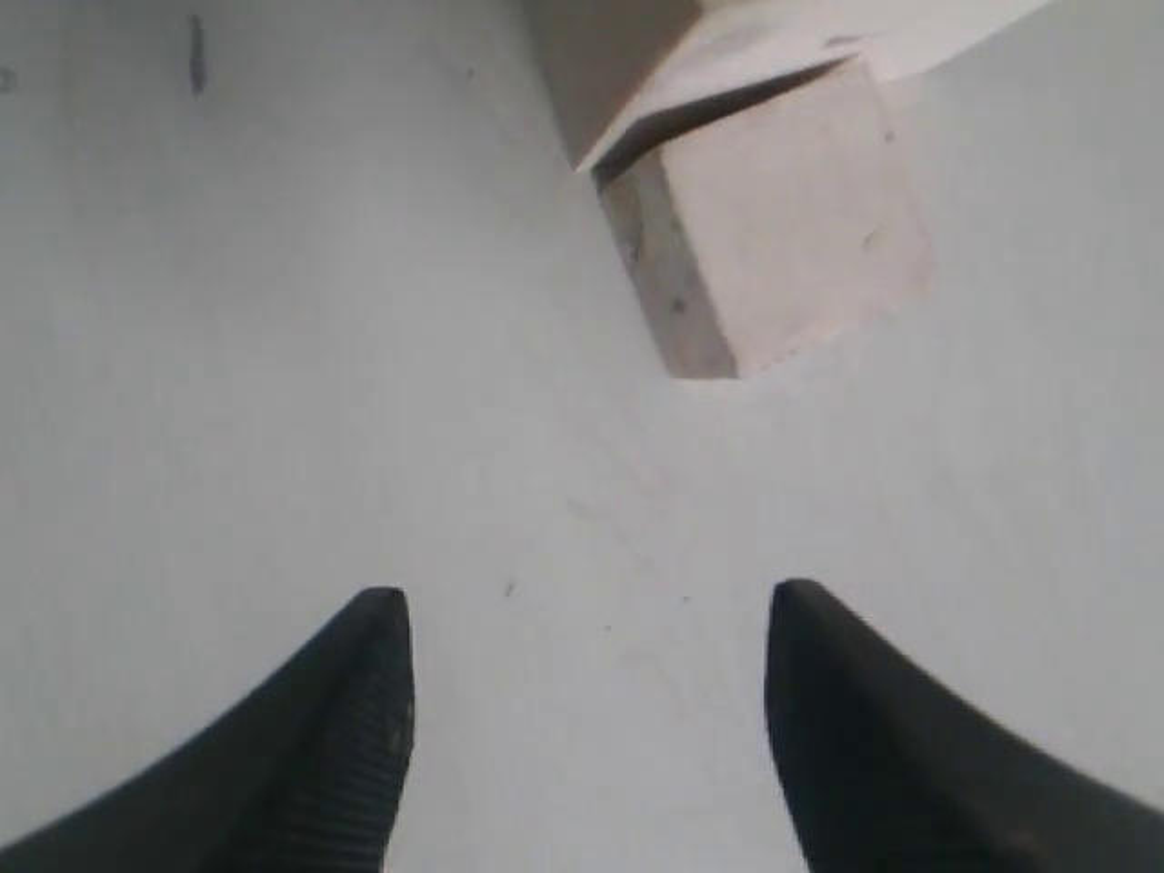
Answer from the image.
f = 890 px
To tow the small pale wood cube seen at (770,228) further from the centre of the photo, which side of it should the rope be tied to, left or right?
right

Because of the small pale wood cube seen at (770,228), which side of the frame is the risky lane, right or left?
right

